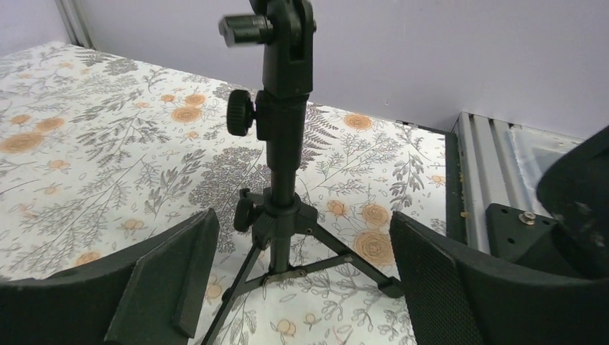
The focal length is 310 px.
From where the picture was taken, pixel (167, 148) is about 36 cm away.
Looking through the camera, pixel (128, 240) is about 27 cm away.
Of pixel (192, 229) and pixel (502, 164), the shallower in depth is pixel (192, 229).
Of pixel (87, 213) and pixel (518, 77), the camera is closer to pixel (87, 213).
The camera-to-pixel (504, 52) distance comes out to 43 cm.
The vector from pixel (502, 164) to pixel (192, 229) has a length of 41 cm.
